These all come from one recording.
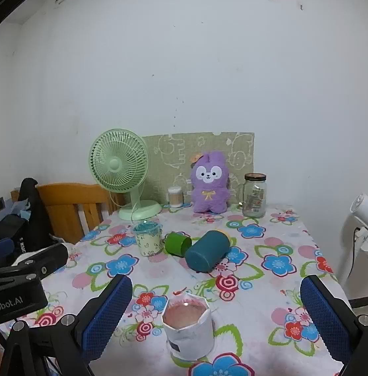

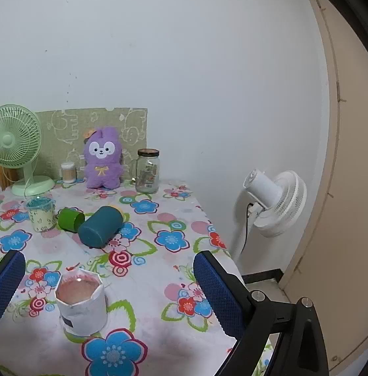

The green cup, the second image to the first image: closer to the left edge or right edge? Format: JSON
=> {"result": "right edge"}
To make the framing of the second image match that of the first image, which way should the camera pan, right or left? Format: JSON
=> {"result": "left"}
